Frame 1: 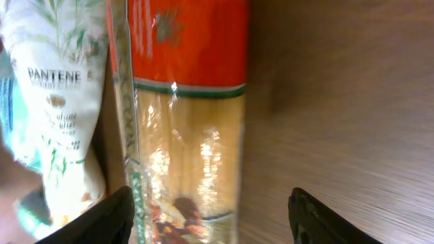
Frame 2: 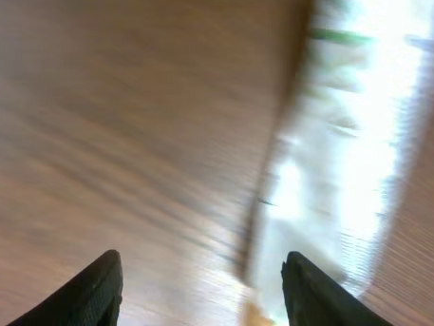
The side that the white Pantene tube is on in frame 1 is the left.
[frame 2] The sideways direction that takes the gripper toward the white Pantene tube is right.
